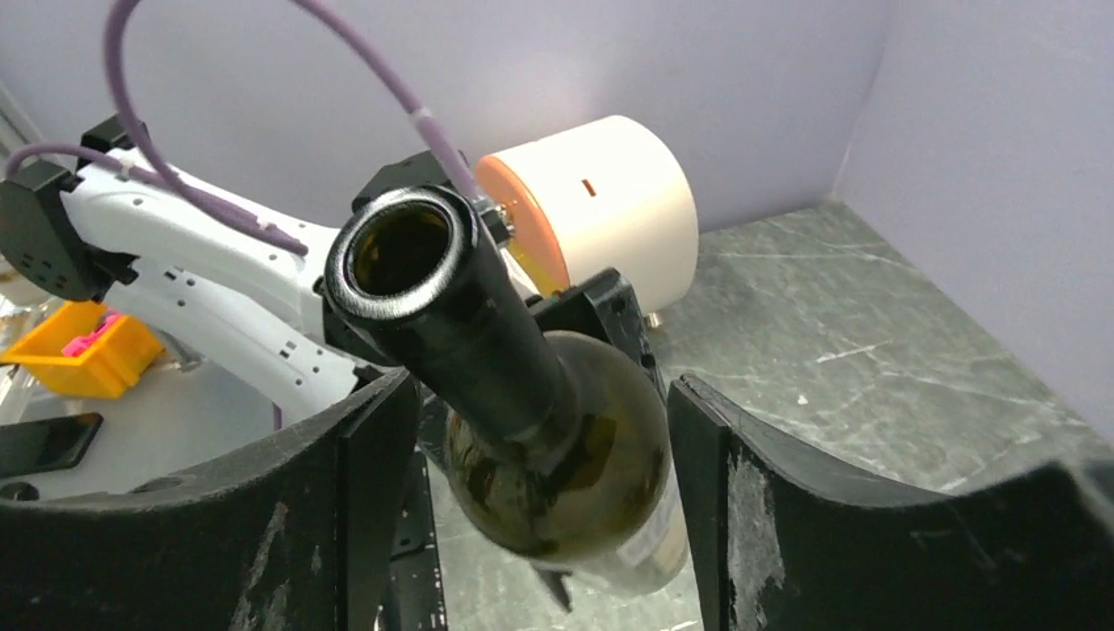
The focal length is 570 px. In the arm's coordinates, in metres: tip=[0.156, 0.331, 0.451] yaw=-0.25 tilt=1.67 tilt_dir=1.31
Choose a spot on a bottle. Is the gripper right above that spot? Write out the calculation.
Bottle: at (558, 456)
Where the gripper would land: (545, 384)
Offset right in the image ≈ 0.001 m
Offset up in the image ≈ -0.006 m
Image right, in the arm's axes = (cos(yaw), sin(yaw)) = (cos(-0.25), sin(-0.25)) = (0.969, -0.247)
Image up, in the arm's axes = (-sin(yaw), cos(yaw)) = (0.247, 0.969)
Move = offset right * image right + offset up * image up = 0.001 * (0.969, -0.247) + (-0.006) * (0.247, 0.969) = (-0.001, -0.006) m
New position = tip + move = (0.156, 0.331) + (-0.001, -0.006) = (0.155, 0.325) m
Length of the move = sqrt((-0.001)^2 + (-0.006)^2) = 0.006 m
Lined up (within 0.02 m)? 0.006 < 0.02, so yes
